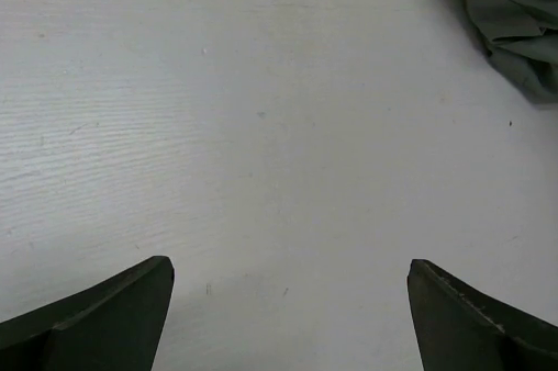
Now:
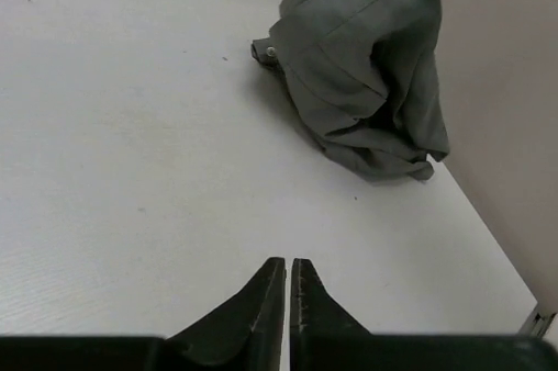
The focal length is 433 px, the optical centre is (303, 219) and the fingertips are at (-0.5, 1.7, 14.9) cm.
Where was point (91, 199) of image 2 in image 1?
[207, 95]
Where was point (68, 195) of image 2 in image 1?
[183, 89]
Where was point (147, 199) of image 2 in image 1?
[267, 99]
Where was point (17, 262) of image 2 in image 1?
[125, 165]
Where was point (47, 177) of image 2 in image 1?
[163, 63]
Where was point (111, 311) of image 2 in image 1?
[216, 231]
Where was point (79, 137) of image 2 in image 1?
[204, 13]
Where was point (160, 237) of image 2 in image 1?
[276, 150]
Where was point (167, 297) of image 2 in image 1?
[274, 222]
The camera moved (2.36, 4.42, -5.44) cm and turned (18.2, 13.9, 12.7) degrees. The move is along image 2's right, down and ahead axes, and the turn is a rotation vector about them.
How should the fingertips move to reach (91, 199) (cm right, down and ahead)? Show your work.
Match in image 1: (207, 95)
Lens distortion: small
Corrected for the turn = (207, 95) rotated by (-18.2, -13.9, -12.7) degrees = (82, 268)
Disparity in y = 268 - 199 = 69 px
Pixels from centre = 268 - 219 = 49 px
Depth = (focal length · move down - pixels from centre · move ahead) / disparity = (433 · 4.42 - 49 · (-5.44)) / 69 = (1913.86 - (-266.56)) / 69 = 2180.42 / 69 = 31.6 cm
Right of the camera = (x - centre x) · depth / focal length = (91 - 303) · 31.6 / 433 = -15.5 cm
Down from the camera = (y - centre y) · depth / focal length = (199 - 219) · 31.6 / 433 = -1.5 cm
From the fingertips = (right, down, depth) - fingertips = (-15.5, -1.5, 31.6) - (-0.5, 1.7, 14.9) = (-15.0, -3.2, 16.7) cm
Between the fingers? no
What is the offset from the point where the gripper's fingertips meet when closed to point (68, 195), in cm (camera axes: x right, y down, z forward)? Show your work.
Match in image 1: (183, 89)
Lens distortion: small
Corrected for the turn = (183, 89) rotated by (-18.2, -13.9, -12.7) degrees = (53, 267)
Disparity in y = 267 - 195 = 72 px
Pixels from centre = 267 - 219 = 48 px
Depth = (focal length · move down - pixels from centre · move ahead) / disparity = (433 · 4.42 - 48 · (-5.44)) / 72 = (1913.86 - (-261.12)) / 72 = 2174.98 / 72 = 30.2 cm
Right of the camera ≈ -16.6 cm
Down from the camera ≈ -1.6 cm
From the fingertips = (right, down, depth) - fingertips = (-16.6, -1.6, 30.2) - (-0.5, 1.7, 14.9) = (-16.1, -3.3, 15.3) cm
Between the fingers? no
